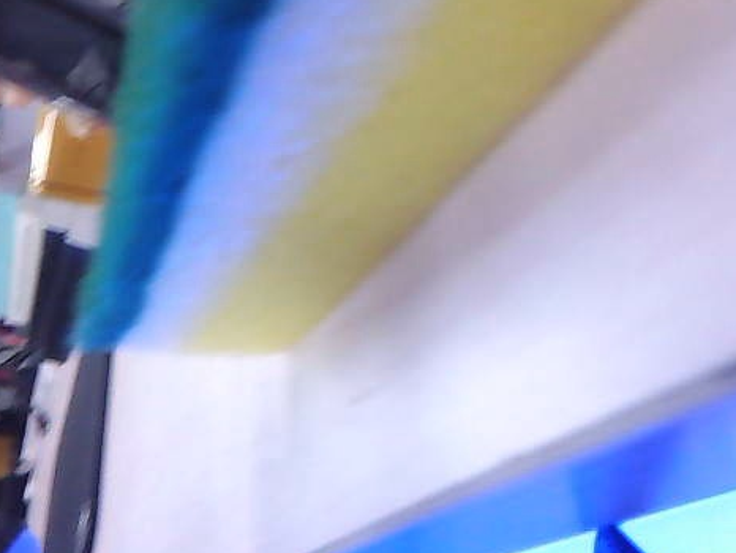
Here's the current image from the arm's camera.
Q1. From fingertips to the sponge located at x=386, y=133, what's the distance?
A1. 5.8 centimeters, roughly.

